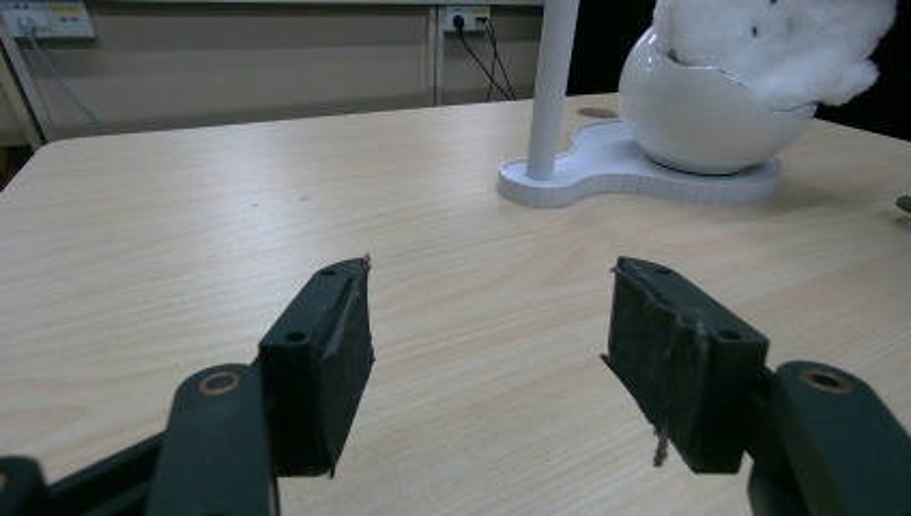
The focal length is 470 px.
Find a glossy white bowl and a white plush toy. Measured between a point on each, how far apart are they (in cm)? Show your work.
Glossy white bowl: at (703, 127), depth ≈ 31.4 cm
White plush toy: at (796, 46), depth ≈ 31.5 cm
Gap across the image ≈ 8.5 cm
Depth gap = 31.5 − 31.4 = 0.1 cm
Straight-line distance = √(gap across the image² + depth gap²) = √(8.5² + 0.1²) = 8.5 cm
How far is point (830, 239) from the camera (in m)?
0.30
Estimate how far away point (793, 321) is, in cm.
22.4
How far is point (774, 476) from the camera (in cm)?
6.3
